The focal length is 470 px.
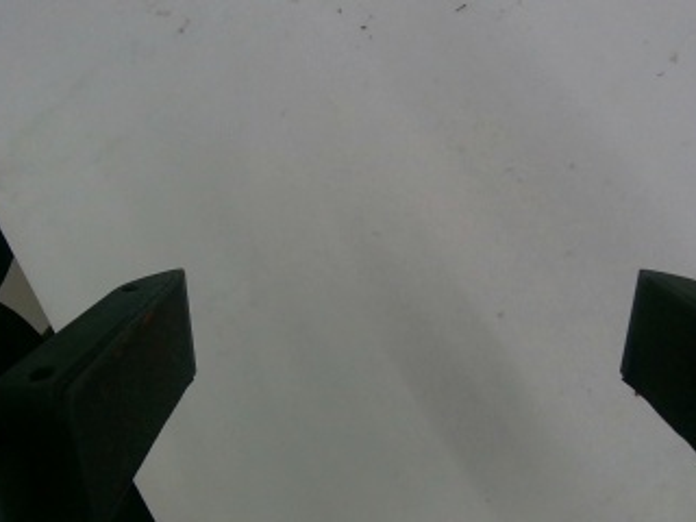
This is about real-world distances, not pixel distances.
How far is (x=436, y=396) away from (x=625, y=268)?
8.7 centimetres

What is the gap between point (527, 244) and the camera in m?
0.182

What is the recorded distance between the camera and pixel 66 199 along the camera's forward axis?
0.217 m

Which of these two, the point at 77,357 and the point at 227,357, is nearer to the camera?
the point at 77,357

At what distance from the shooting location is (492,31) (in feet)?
0.631

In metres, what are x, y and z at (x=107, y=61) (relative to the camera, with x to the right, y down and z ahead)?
(-0.111, -0.092, 0.220)

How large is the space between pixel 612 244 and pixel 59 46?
260 millimetres

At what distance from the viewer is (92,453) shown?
0.065 meters

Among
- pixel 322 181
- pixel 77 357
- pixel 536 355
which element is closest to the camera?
pixel 77 357

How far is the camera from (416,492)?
7.08 inches

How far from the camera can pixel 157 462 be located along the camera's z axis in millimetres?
198

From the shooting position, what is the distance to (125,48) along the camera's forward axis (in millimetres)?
220

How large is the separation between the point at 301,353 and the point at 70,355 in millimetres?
129

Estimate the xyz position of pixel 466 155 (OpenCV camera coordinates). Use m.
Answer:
(0.048, -0.043, 0.189)

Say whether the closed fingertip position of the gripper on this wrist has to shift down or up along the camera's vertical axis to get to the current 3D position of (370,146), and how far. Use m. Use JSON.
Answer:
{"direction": "up", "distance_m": 0.054}

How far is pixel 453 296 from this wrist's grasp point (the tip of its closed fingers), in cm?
7.9

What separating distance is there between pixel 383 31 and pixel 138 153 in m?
0.120

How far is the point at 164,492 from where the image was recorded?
19.6 centimetres

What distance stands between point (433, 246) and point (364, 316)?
0.129ft

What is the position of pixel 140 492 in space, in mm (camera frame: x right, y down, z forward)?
(-86, 96, 198)

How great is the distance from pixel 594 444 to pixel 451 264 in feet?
0.279

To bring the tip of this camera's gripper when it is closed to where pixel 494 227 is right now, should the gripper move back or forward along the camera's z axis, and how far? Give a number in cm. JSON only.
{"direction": "forward", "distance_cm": 7.3}

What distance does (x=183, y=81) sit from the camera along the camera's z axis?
213 millimetres

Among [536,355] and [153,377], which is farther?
[536,355]

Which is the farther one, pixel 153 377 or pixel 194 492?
pixel 194 492

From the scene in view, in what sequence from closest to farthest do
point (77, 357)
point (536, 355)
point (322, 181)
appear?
point (77, 357) < point (536, 355) < point (322, 181)

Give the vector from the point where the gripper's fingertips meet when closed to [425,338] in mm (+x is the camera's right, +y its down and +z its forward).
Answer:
(18, 24, 73)
